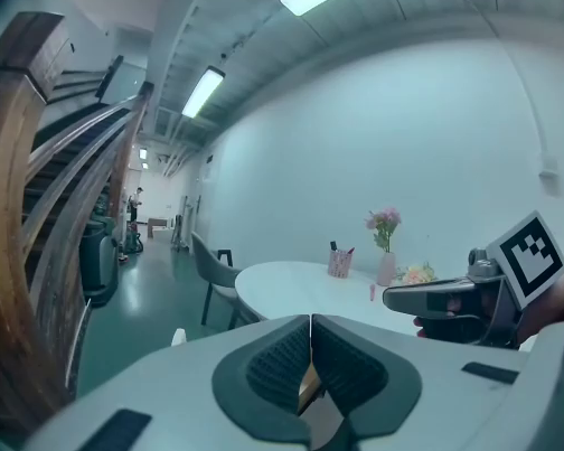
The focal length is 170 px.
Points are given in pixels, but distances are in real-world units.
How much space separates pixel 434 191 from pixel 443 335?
69.9cm

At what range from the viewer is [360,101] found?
33.92 inches

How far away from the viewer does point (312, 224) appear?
103.8cm

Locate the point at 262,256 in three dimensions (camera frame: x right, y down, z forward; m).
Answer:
(-0.164, 0.257, 1.388)

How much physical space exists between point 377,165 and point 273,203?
82.3 cm

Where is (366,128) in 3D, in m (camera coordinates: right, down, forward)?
(0.466, -0.570, 0.823)

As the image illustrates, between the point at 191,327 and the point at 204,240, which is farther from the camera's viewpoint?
the point at 204,240

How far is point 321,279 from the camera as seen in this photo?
57.4 cm

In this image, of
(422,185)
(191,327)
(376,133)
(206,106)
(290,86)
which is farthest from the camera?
(206,106)

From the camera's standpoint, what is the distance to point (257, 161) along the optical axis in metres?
1.627

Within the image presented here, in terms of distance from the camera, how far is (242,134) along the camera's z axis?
202.4cm

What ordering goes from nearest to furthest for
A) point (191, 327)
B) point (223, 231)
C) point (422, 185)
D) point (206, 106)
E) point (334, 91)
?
1. point (422, 185)
2. point (334, 91)
3. point (191, 327)
4. point (223, 231)
5. point (206, 106)

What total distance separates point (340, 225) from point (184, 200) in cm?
343.3

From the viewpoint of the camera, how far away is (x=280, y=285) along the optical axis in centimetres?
47.4

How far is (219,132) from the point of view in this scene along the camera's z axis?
2.763 metres

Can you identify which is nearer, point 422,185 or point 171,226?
point 422,185

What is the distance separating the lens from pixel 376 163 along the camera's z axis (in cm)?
76.4

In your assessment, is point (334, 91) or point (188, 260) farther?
point (188, 260)

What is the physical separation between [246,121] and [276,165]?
3.674 feet

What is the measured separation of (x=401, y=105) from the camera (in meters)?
0.671

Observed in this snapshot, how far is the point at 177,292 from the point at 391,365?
2165 millimetres

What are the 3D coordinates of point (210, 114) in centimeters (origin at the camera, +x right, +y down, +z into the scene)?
(-128.1, -191.1, 262.7)

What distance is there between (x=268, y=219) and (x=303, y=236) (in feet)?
1.356
